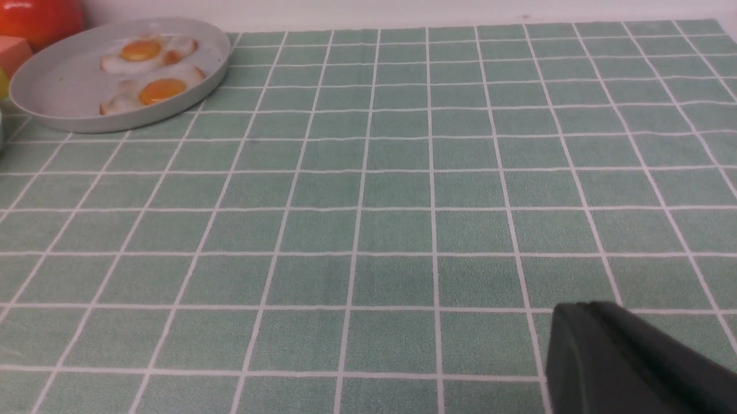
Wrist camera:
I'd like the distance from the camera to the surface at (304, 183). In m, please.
The camera is 0.370 m from the surface at (304, 183).
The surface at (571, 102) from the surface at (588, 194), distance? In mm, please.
Looks like 116 mm.
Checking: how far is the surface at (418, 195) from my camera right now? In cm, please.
The camera is 35.4 cm from the surface at (418, 195).
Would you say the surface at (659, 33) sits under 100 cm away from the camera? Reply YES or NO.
YES.
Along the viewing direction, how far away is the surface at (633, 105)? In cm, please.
The camera is 42.1 cm from the surface at (633, 105).
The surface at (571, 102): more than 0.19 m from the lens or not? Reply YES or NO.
YES.
